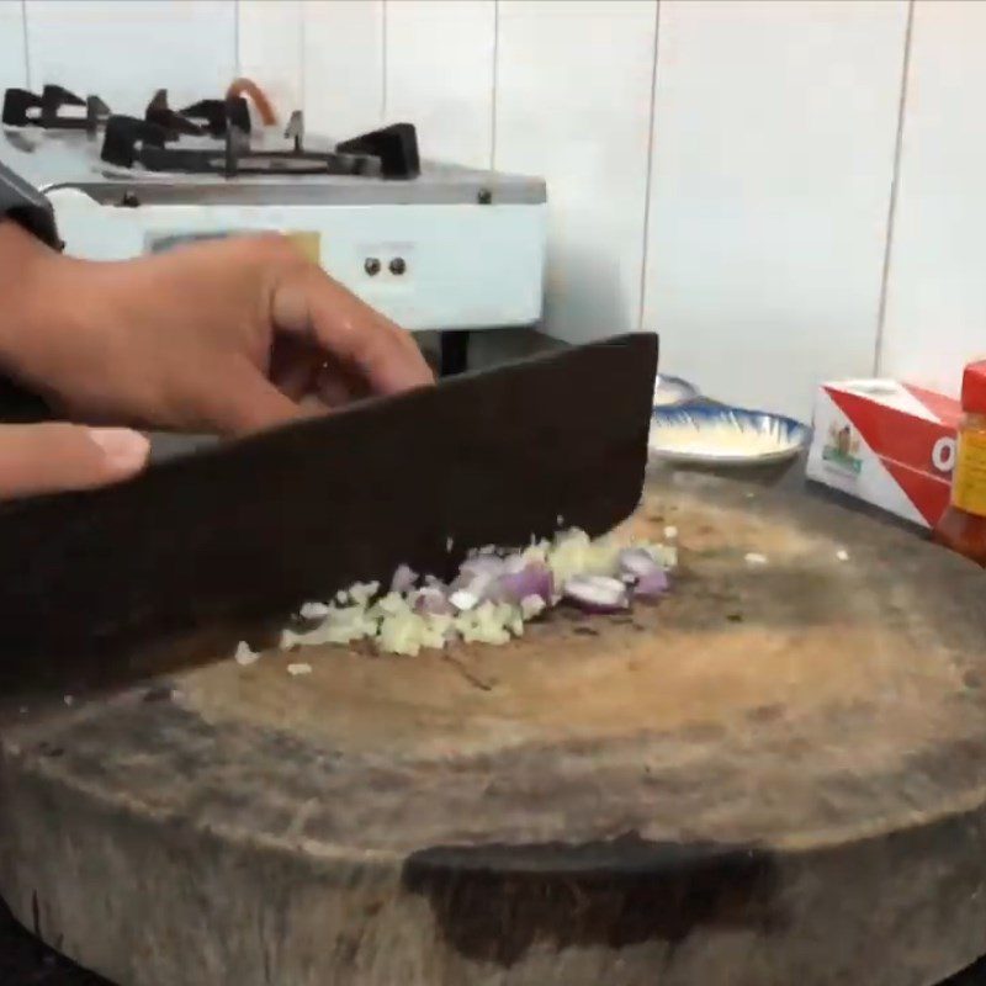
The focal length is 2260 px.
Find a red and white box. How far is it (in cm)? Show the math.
Location: (886, 445)
Edges: (815, 404), (950, 483)
Apparent span = sqrt((950 - 815)**2 + (483 - 404)**2) = 156 px
Actual span ~ 7.0 cm
Distance from the camera = focal length * actual span / apparent span = 2260 * 7.0 / 156 = 101.4 cm
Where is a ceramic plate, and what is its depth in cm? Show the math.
Location: (725, 436)
Edges: (651, 433), (807, 438)
Apparent span = sqrt((807 - 651)**2 + (438 - 433)**2) = 156 px
Actual span ~ 7.5 cm
Distance from the camera = focal length * actual span / apparent span = 2260 * 7.5 / 156 = 108.7 cm
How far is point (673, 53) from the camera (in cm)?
119.4
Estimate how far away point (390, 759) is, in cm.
72.0
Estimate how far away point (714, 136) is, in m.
1.166
